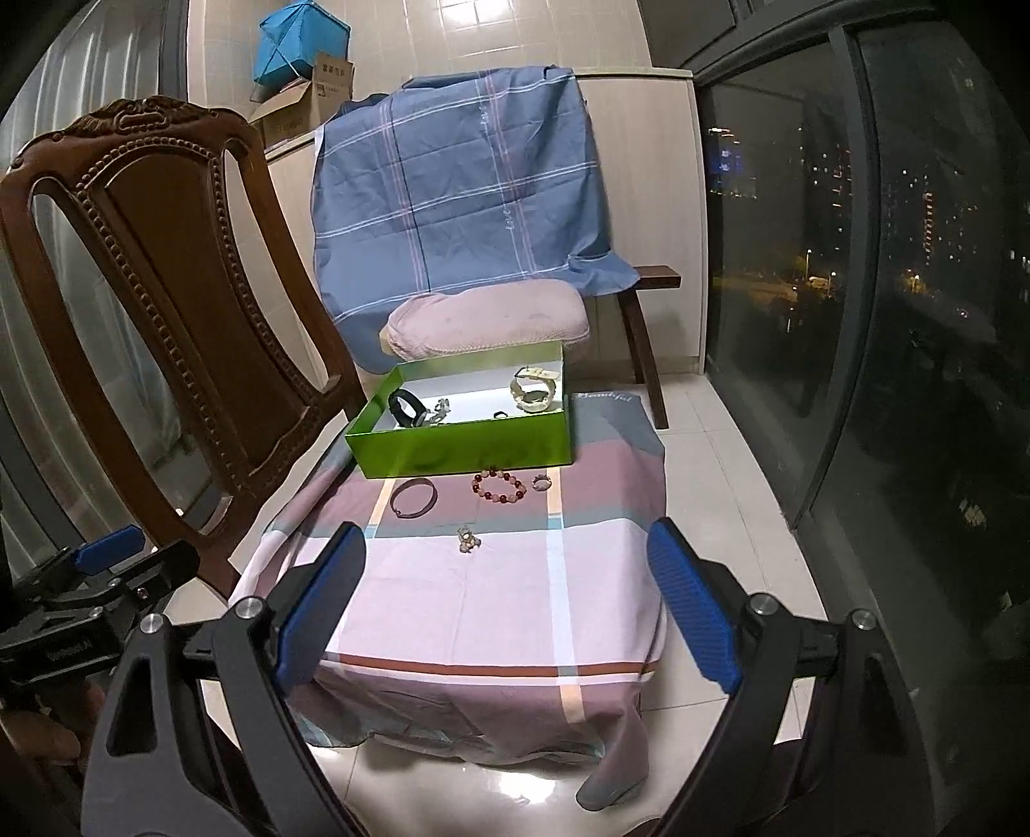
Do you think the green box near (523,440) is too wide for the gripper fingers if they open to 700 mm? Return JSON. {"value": false}
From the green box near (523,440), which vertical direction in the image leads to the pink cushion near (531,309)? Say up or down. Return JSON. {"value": "up"}
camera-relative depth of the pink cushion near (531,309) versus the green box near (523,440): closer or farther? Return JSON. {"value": "farther"}
